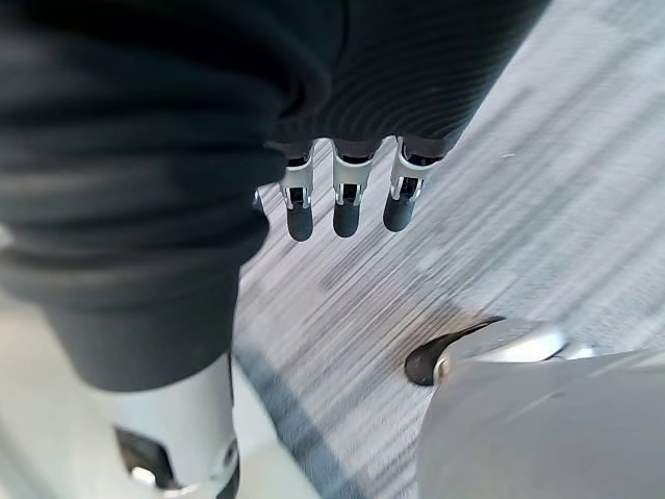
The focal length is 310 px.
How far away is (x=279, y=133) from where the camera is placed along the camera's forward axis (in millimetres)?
83

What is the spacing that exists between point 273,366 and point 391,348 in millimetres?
235

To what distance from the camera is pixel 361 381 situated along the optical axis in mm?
552

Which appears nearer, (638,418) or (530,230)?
(638,418)

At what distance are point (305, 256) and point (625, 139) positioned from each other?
589mm

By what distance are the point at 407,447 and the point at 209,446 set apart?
545 mm

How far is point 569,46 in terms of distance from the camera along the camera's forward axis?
1.980 ft

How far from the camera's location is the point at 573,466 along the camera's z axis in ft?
0.513

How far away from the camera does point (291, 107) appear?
66 millimetres

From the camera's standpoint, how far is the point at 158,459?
59 mm

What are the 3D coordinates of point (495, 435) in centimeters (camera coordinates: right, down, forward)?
(10.6, 12.1, 20.1)

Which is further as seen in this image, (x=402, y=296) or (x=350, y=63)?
(x=402, y=296)

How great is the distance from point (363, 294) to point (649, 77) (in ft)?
2.036

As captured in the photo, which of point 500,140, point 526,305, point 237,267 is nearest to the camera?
point 237,267

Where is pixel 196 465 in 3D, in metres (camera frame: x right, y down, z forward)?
(-0.029, 0.045, 0.063)

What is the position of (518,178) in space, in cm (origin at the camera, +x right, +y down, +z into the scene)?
(32.6, -12.3, 56.4)

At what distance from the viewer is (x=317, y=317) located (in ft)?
1.988

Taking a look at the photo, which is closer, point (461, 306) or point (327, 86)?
point (327, 86)

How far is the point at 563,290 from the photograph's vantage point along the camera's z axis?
19.72 inches

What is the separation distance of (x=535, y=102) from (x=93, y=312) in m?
0.735

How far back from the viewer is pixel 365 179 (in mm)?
167

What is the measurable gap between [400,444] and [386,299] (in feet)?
0.786

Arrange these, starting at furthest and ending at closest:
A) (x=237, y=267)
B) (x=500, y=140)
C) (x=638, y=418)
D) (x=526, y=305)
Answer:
(x=500, y=140), (x=526, y=305), (x=638, y=418), (x=237, y=267)
